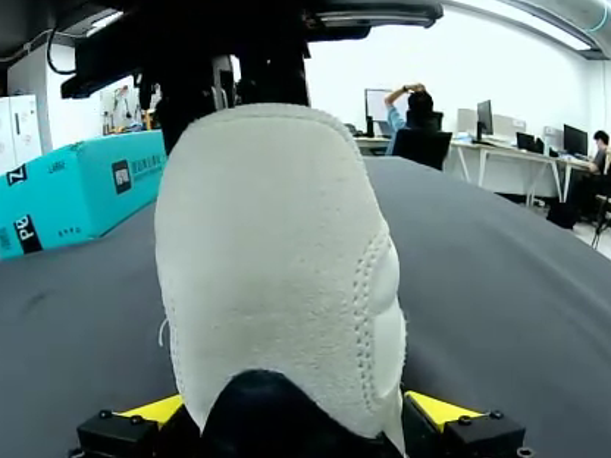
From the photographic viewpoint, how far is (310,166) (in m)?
0.068

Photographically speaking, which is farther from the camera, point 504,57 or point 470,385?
point 504,57

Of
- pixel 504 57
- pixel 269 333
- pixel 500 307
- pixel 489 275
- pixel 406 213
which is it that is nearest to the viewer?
pixel 269 333

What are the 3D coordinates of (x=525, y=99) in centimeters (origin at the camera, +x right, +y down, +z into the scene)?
(283.1, -185.5, 307.6)

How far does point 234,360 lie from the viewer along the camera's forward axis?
6.4 cm

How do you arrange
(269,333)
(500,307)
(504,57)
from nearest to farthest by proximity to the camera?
(269,333), (500,307), (504,57)

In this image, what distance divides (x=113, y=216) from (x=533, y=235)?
623 millimetres

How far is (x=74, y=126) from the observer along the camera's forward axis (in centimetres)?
278.0

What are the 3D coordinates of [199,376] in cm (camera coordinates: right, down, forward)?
(-2.5, 3.4, 6.4)

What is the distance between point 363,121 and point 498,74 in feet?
6.534

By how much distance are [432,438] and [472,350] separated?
4.13 inches

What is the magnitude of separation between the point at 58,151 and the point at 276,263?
47.4cm

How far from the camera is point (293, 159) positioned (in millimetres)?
68

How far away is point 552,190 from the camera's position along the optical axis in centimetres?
337.9

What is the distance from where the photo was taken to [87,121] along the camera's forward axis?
293.2 cm

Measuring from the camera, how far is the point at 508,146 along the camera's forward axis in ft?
9.037

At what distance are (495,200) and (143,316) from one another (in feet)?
1.779

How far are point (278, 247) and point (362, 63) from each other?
11.306 ft

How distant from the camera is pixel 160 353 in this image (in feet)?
0.532

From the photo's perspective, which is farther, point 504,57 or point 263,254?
point 504,57

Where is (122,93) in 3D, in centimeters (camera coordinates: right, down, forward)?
(-207.6, -167.5, 291.6)

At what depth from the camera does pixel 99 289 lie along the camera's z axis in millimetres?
245

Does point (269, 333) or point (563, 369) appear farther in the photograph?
point (563, 369)
